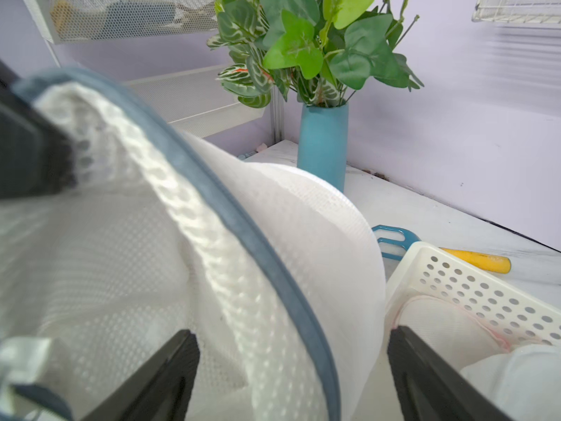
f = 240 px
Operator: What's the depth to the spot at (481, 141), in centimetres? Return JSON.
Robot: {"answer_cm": 40.8}
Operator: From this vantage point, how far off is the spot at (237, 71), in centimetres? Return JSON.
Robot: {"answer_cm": 32.5}
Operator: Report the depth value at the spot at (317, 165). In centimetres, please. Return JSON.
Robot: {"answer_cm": 39.1}
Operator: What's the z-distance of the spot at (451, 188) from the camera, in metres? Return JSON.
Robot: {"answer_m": 0.478}
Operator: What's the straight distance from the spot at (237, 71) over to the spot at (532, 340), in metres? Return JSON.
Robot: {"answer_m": 0.487}
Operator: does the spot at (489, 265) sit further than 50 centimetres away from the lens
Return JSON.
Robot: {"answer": false}
